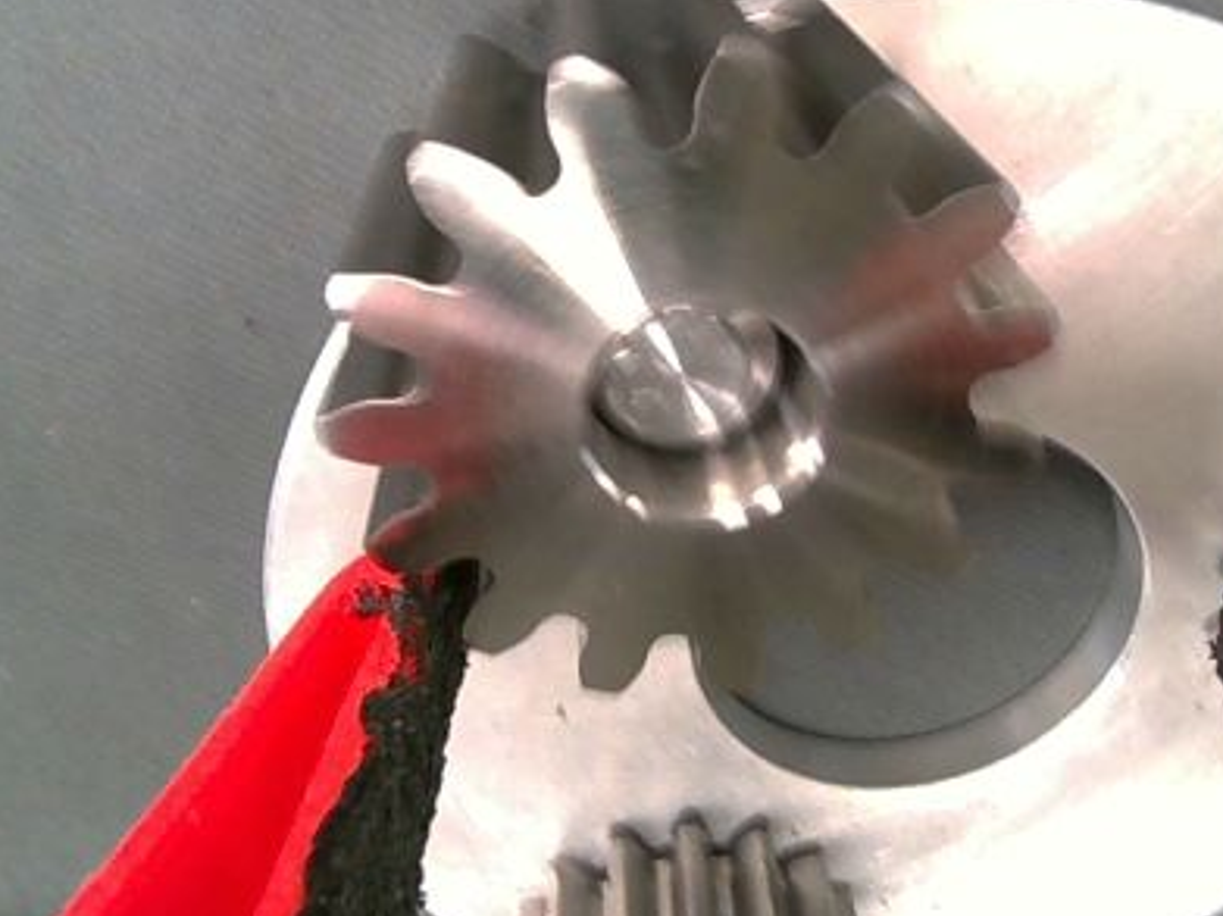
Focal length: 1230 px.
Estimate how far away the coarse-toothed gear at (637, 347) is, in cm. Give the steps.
True size ~ 3.9 cm
Edge pixels: (455, 275), (959, 474)
Size in pixels = sqrt((959 - 455)**2 + (474 - 275)**2) = 542 px
Distance = focal length * true size / size in pixels = 1230 * 3.9 / 542 = 8.9 cm
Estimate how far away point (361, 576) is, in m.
0.087
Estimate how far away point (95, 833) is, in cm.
14.4
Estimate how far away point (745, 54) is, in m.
0.079
